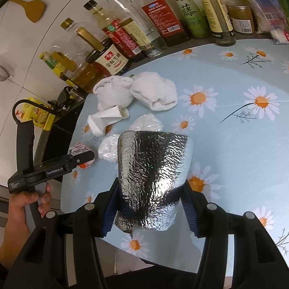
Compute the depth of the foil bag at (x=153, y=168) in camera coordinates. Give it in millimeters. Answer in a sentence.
Along the camera's viewing axis, the foil bag at (x=153, y=168) is 96 millimeters out.
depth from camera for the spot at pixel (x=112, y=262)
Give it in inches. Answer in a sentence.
The camera sees the spot at pixel (x=112, y=262) at a depth of 39.9 inches.
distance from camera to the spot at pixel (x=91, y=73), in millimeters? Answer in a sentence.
From the viewpoint of this photo, the spot at pixel (x=91, y=73) is 387 millimeters away.
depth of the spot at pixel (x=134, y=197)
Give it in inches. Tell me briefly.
The depth of the spot at pixel (x=134, y=197) is 3.7 inches.
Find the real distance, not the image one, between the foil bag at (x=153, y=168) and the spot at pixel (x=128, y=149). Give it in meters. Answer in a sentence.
The 3D distance between the foil bag at (x=153, y=168) and the spot at pixel (x=128, y=149) comes to 0.024 meters.
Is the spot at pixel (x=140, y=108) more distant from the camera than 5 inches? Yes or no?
yes
